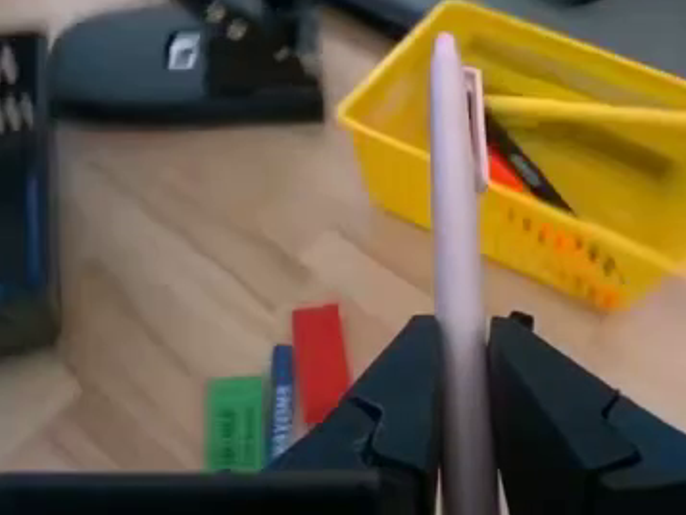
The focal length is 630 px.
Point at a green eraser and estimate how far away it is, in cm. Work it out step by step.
Location: (237, 396)
Edges: (206, 424), (266, 424)
Apparent span = 266 - 206 = 60 px
Physical span ~ 2.2 cm
Distance from the camera = focal length * physical span / apparent span = 630 * 2.2 / 60 = 23.1 cm
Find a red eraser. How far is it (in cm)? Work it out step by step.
Location: (323, 377)
Edges: (297, 368), (346, 361)
Apparent span = sqrt((346 - 297)**2 + (368 - 361)**2) = 49 px
Physical span ~ 1.9 cm
Distance from the camera = focal length * physical span / apparent span = 630 * 1.9 / 49 = 24.4 cm
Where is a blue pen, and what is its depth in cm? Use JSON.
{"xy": [285, 358], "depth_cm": 24.7}
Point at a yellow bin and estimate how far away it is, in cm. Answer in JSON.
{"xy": [635, 160], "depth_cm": 31.5}
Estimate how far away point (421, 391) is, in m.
0.076
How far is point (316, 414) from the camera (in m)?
0.233
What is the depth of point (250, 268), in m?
0.277
